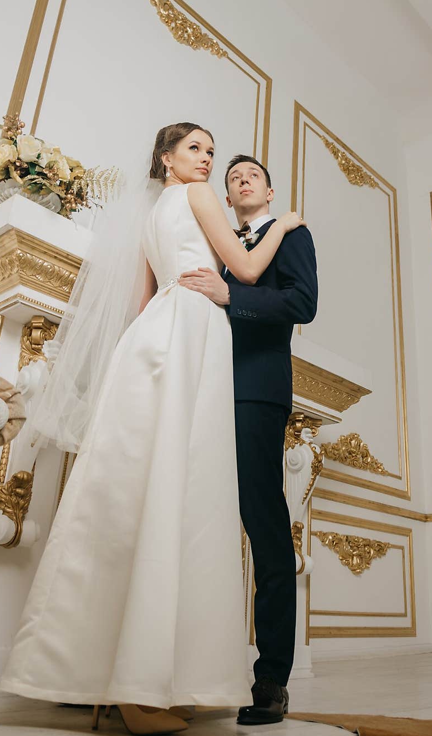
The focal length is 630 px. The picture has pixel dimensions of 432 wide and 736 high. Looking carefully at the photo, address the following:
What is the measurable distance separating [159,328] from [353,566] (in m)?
2.61

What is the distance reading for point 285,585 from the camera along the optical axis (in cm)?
157

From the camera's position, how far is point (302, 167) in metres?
4.32

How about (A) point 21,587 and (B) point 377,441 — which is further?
(B) point 377,441

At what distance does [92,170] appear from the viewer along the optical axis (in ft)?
7.26

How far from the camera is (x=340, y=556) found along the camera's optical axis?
3.55m

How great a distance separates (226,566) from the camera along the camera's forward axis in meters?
1.34

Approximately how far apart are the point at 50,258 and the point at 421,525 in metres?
3.54

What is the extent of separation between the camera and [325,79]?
15.8 feet

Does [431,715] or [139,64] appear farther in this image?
[139,64]

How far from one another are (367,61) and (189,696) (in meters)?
5.11

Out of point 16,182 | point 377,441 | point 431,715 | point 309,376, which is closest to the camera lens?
point 431,715

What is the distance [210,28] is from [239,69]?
295 mm

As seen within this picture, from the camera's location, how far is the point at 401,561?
4.06 m

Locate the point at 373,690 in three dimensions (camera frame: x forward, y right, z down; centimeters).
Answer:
(215, 54, 110)

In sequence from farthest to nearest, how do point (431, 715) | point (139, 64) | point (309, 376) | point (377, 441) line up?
1. point (377, 441)
2. point (139, 64)
3. point (309, 376)
4. point (431, 715)

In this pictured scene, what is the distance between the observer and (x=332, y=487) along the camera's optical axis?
3650mm

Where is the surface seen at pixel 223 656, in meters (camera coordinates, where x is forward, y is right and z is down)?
(1.26, 0.02, 0.58)

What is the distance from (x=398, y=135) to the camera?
18.4ft

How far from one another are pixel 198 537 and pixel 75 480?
0.98 ft

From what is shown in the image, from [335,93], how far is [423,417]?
103 inches

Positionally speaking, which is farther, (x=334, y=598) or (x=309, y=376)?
(x=334, y=598)

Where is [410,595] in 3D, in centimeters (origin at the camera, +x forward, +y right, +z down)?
(405, 126, 147)
